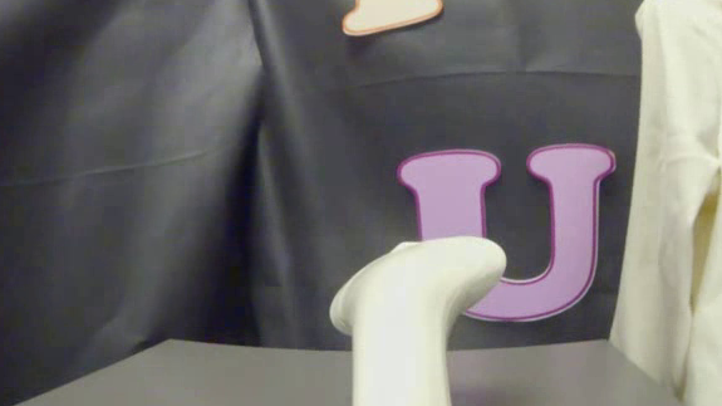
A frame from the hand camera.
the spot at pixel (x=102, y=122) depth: 443 millimeters
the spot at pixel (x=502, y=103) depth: 563 millimeters
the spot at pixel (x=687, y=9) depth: 234 millimeters
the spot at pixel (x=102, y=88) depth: 444 millimeters
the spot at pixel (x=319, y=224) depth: 625 millimeters
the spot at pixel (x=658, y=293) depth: 245 millimeters
